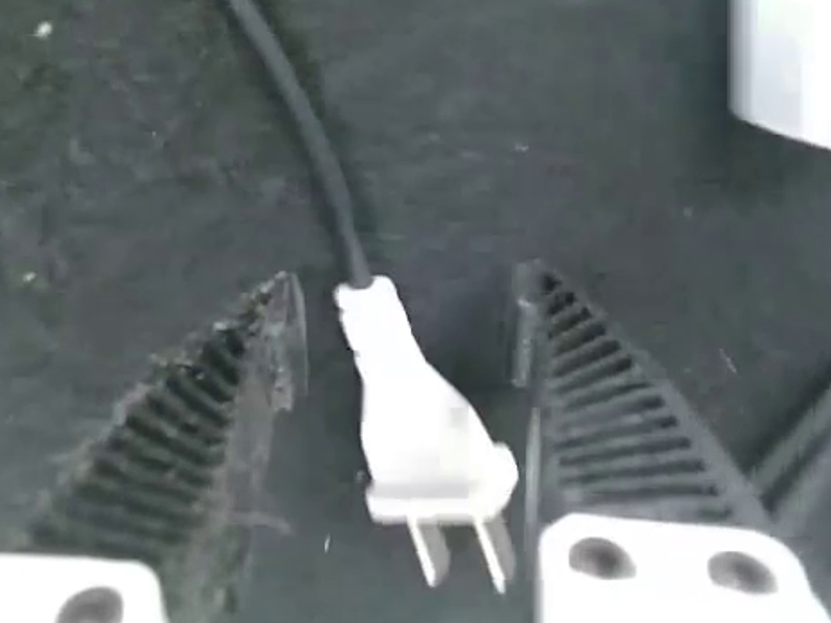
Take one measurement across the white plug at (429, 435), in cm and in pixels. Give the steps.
Real size ≈ 1.9 cm
Endpoints: (363, 446), (484, 427)
Size in pixels = √((484 - 363)² + (446 - 427)²) = 122 px
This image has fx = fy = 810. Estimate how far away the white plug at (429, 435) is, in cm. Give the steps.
Depth = focal length × real size / size in pixels = 810 × 1.9 / 122 = 12.6 cm
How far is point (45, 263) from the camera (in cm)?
11.7
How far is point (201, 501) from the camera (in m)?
0.09
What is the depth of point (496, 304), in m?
0.13
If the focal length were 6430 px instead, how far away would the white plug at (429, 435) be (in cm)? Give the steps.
Depth = focal length × real size / size in pixels = 6430 × 1.9 / 122 = 100.1 cm
